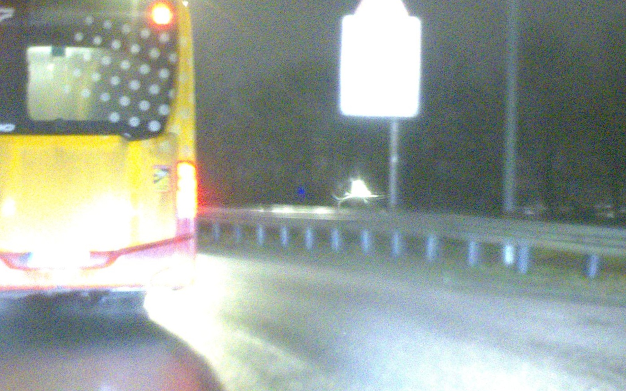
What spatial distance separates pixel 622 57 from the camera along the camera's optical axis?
71.3 metres

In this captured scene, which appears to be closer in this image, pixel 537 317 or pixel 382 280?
pixel 537 317

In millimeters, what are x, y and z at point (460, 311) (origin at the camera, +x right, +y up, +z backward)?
(1560, -1214, -16492)

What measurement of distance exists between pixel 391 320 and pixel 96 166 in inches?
136

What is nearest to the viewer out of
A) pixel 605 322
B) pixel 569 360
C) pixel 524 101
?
pixel 569 360

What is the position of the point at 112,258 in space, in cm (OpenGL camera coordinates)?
(-173, -54, -1342)

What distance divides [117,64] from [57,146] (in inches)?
34.2

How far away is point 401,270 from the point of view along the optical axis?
20.9 metres

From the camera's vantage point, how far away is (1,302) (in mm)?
13374

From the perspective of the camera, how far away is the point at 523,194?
2216cm

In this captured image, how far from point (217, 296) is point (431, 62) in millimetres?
12724

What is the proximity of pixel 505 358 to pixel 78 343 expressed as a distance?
3.63 meters

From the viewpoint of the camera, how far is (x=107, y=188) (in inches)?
526

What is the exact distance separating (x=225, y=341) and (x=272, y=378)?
7.76ft

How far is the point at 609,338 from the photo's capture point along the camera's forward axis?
1358 cm

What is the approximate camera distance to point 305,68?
25.5 meters

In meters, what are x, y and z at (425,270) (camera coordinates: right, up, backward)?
(1.48, -0.98, -20.60)

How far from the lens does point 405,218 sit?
22.1m

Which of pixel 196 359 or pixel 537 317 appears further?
pixel 537 317

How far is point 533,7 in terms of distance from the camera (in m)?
22.3

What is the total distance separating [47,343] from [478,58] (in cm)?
1358

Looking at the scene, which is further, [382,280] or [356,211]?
[356,211]

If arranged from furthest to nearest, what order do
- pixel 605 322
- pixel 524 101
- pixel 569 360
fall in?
pixel 524 101 → pixel 605 322 → pixel 569 360
